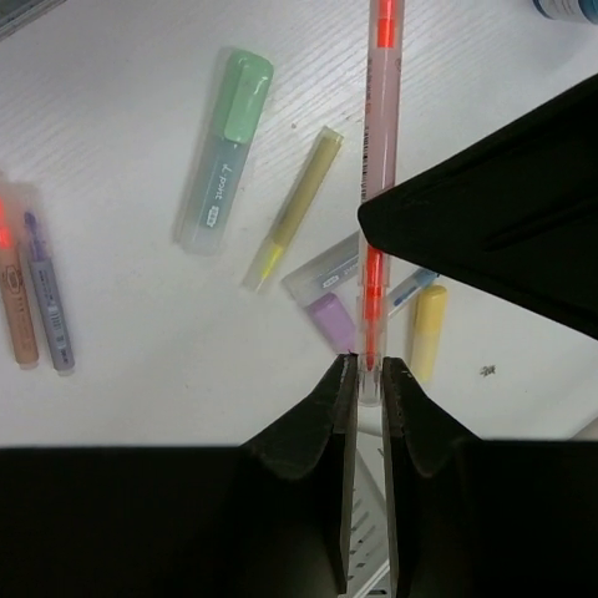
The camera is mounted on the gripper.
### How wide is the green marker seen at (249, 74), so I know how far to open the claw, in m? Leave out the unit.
0.023

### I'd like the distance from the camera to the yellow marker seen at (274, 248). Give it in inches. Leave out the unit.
12.7

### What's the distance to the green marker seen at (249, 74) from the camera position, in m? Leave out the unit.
0.255

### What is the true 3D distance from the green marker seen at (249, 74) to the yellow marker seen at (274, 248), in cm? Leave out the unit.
10.8

